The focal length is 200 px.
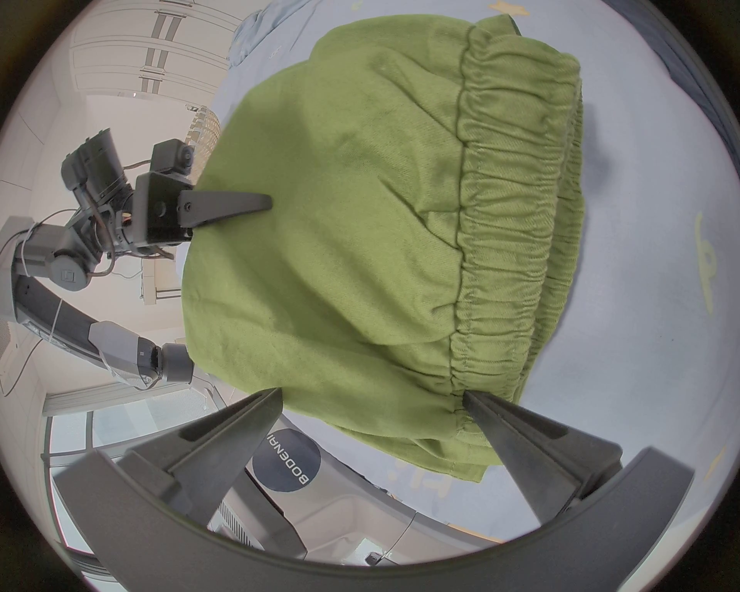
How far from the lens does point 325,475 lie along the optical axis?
163 mm

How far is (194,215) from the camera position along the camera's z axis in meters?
0.112

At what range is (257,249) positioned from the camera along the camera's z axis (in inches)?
4.61

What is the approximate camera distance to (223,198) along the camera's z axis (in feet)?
0.362

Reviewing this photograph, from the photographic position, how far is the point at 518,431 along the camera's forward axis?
5.0 cm

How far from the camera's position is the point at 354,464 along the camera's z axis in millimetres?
152

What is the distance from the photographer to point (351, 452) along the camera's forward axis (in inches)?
6.05

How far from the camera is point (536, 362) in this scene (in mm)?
78

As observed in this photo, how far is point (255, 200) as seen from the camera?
0.109m
